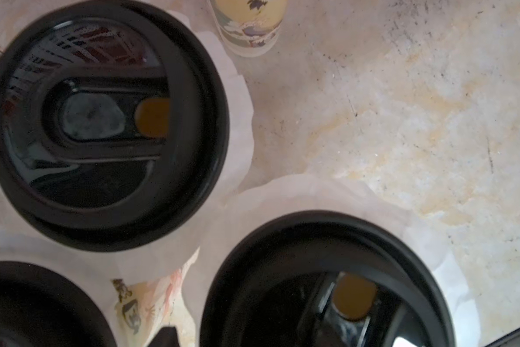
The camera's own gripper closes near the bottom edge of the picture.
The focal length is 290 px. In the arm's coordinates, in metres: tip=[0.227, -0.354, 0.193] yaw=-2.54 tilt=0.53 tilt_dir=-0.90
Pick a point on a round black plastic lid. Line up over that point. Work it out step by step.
Round black plastic lid: pixel (283, 272)
Going straight down, the gripper lands at: (242, 341)
Offset right in the picture ≈ 0.013 m
Offset up in the picture ≈ 0.023 m
Picture right, in the arm's axes = (cos(yaw), sin(yaw)) = (cos(-2.54), sin(-2.54)) = (-0.824, -0.566)
Picture up, in the arm's axes = (-sin(yaw), cos(yaw)) = (0.566, -0.824)
Move = offset right × picture right + offset up × picture up = 0.013 × (-0.824, -0.566) + 0.023 × (0.566, -0.824) = (0.002, -0.026) m
Goal = tip + move = (0.227, -0.354) + (0.002, -0.026) = (0.229, -0.380) m
Distance to move = √(0.002² + (-0.026)²) = 0.026 m
Lined up before the move (within 0.02 m)? 0.026 ≥ 0.02, so no
